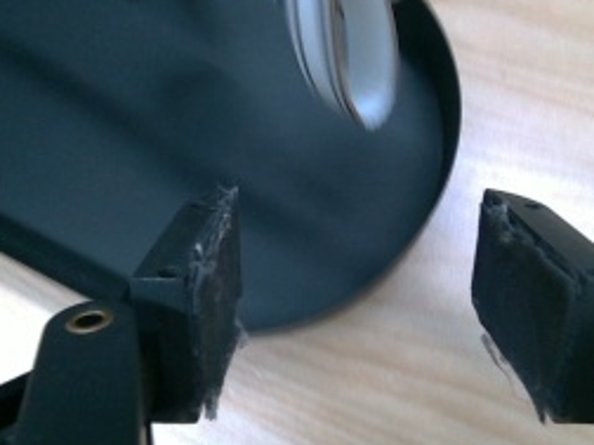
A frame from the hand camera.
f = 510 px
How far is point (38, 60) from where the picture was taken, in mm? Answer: 221
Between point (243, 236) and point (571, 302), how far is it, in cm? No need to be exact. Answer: 13
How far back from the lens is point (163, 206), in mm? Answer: 197
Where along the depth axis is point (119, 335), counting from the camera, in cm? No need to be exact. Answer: 7
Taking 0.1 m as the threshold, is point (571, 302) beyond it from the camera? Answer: No
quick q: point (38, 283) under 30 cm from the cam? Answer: Yes
